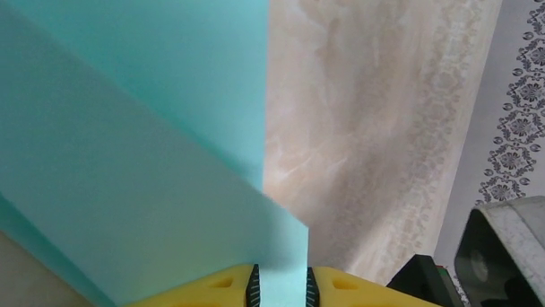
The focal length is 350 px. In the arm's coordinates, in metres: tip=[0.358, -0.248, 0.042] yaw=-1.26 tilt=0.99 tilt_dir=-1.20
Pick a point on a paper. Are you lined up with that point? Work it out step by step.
Paper: pixel (138, 206)
Going straight down, the gripper lands at: (266, 274)
Error right in the picture ≈ -0.024 m
Error up in the picture ≈ 0.029 m
Picture right, in the arm's axes = (cos(yaw), sin(yaw)) = (cos(-1.26), sin(-1.26)) = (0.306, -0.952)
Picture up, in the arm's axes = (-sin(yaw), cos(yaw)) = (0.952, 0.306)
Move = error right · picture right + error up · picture up = -0.024 · (0.306, -0.952) + 0.029 · (0.952, 0.306) = (0.020, 0.032) m
Goal = tip + move = (0.358, -0.248) + (0.020, 0.032) = (0.378, -0.216) m
Distance to move = √(0.020² + 0.032²) = 0.038 m
Lined up (within 0.02 m)? 0.038 ≥ 0.02, so no
